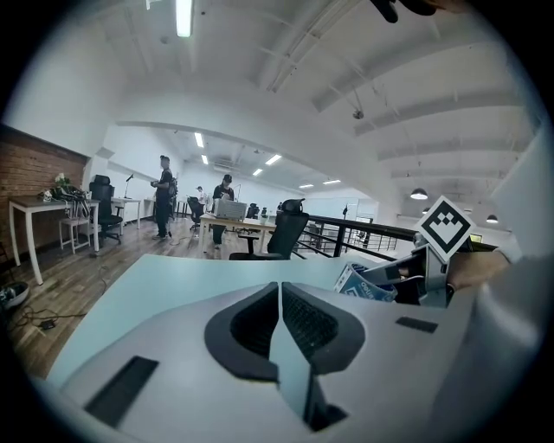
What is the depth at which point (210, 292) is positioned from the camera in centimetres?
26.8

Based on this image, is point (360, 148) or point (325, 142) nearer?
point (325, 142)

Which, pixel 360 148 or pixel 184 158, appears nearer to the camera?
pixel 360 148

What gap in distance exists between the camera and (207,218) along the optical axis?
152.1 cm

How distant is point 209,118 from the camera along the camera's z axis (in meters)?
1.69

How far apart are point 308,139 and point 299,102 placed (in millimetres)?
915

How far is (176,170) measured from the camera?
14.502ft

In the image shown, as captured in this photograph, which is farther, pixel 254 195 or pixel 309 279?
pixel 254 195

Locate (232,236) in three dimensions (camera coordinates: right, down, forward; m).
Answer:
(-1.379, 0.486, 3.842)

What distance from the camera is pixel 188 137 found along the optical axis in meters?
3.68

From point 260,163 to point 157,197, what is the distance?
3.99m

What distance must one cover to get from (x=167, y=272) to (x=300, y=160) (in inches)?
109.78

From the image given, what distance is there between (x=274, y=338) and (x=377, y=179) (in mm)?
5428

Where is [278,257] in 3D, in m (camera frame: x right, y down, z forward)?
(0.005, 0.297, 1.031)

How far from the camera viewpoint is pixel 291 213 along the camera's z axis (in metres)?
1.34

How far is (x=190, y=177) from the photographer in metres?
4.73

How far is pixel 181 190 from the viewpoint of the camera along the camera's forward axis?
15.223 feet
